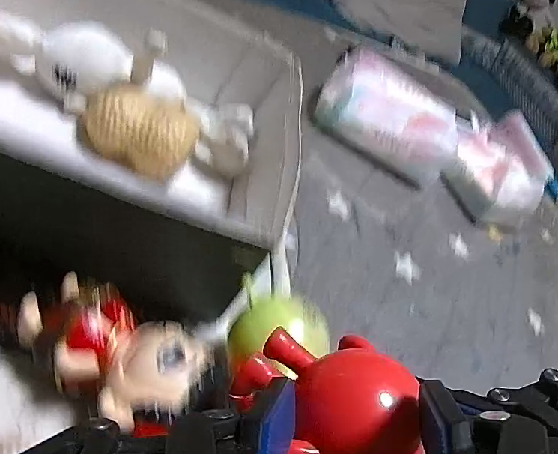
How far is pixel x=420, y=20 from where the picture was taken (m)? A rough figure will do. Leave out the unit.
1.94
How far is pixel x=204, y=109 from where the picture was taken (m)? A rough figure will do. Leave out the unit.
0.41
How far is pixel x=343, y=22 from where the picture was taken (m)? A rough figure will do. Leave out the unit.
1.78
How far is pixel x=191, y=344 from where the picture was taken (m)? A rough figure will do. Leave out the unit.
0.21
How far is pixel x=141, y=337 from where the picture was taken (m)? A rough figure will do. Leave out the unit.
0.21
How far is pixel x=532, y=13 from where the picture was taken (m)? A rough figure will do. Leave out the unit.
2.26
